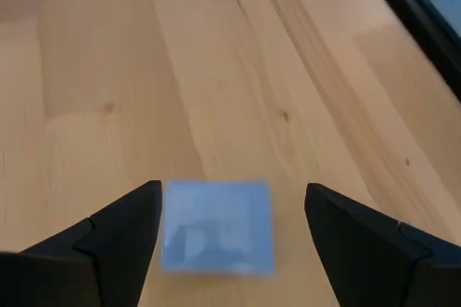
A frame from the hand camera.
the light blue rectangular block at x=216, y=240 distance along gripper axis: 26 millimetres.
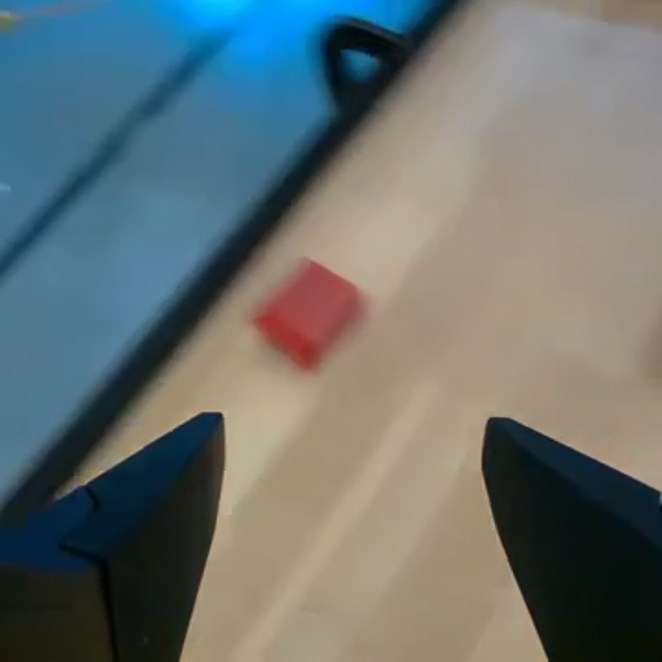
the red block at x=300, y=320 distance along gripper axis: 244 millimetres.
